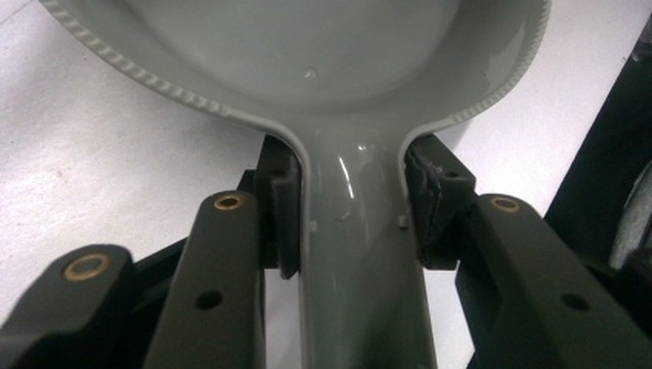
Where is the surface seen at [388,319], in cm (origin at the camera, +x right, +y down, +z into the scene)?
(1.3, 2.8, 7.0)

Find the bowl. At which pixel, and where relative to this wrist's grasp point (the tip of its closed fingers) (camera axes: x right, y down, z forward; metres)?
(331, 53), offset (-0.003, -0.041, 0.007)

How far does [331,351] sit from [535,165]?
0.134 metres

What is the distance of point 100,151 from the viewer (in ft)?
0.342

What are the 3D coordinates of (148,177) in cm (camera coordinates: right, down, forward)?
(-5.7, -0.2, 10.7)

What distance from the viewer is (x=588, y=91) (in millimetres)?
167

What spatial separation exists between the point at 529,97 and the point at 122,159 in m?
0.172

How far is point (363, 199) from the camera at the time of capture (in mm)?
82

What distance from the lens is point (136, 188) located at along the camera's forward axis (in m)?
0.106

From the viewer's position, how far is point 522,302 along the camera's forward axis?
0.171 feet

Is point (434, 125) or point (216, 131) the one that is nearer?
point (434, 125)

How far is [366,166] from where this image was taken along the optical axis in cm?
8.4

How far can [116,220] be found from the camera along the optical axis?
10.3 centimetres

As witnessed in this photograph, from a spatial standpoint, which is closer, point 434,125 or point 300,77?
point 434,125

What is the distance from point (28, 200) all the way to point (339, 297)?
96 mm

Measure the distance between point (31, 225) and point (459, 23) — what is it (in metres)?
0.156

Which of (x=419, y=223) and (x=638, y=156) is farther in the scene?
(x=638, y=156)

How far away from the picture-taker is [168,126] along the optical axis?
11.1 cm
